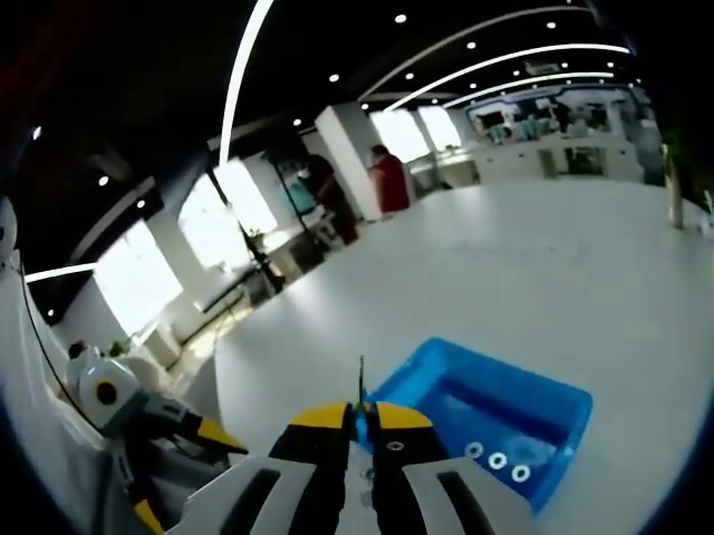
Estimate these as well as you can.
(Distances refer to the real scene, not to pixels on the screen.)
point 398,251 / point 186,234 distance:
3969 mm
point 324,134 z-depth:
3609 mm
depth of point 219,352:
556 mm
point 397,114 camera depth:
4120 mm
